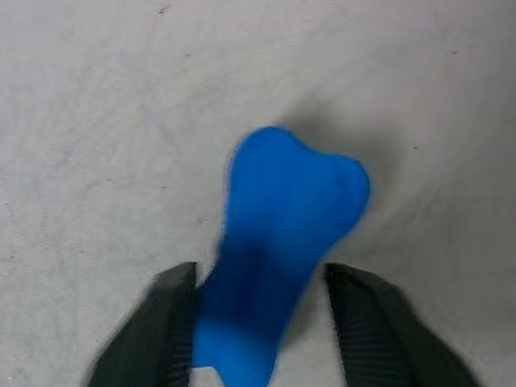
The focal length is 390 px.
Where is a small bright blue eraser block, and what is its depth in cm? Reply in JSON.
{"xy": [296, 198], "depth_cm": 8.8}
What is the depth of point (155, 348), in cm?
6.6
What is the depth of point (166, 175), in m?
0.118
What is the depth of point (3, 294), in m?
0.137
